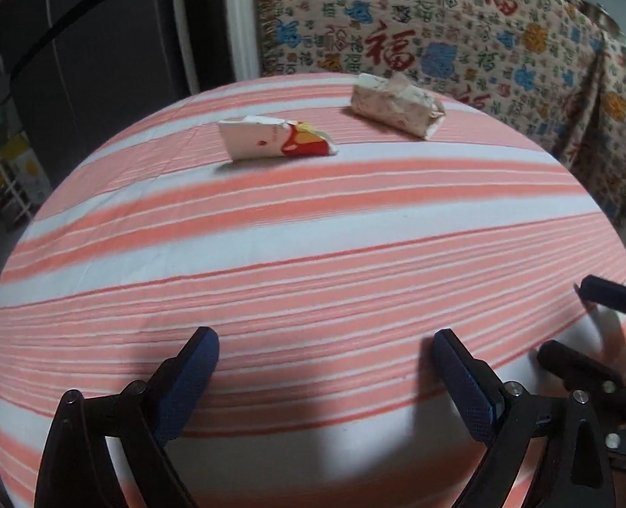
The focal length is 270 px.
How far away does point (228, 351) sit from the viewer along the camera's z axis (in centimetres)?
10.3

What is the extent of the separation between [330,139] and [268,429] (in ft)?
0.581

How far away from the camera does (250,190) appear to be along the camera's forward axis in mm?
164

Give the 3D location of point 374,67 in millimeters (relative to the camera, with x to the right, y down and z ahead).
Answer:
(139, -440, 516)

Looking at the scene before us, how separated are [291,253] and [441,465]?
118 mm

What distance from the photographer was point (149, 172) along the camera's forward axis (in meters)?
0.187

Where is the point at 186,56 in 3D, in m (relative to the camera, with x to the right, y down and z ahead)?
(-0.296, -0.452, 0.448)

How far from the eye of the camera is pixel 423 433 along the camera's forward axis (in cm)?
8.0

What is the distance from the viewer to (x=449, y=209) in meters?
0.153

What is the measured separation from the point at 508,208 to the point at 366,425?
0.170 meters

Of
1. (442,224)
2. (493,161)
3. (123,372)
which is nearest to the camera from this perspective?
(123,372)

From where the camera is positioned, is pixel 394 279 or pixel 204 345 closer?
pixel 204 345

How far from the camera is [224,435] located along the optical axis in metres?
0.082

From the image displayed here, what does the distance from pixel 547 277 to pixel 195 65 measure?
0.706 m

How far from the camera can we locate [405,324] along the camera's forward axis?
0.357 feet

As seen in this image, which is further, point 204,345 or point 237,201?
point 237,201

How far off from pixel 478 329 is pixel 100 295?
19.9cm

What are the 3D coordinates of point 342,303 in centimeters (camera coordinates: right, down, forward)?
(1.3, 2.2, 11.6)

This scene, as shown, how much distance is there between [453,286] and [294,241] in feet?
0.274

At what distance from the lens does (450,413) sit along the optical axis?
0.083m

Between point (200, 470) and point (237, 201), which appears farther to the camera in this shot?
point (237, 201)

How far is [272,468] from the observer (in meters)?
0.075

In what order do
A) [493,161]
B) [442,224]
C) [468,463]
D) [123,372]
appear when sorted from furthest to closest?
[493,161] > [442,224] > [123,372] > [468,463]
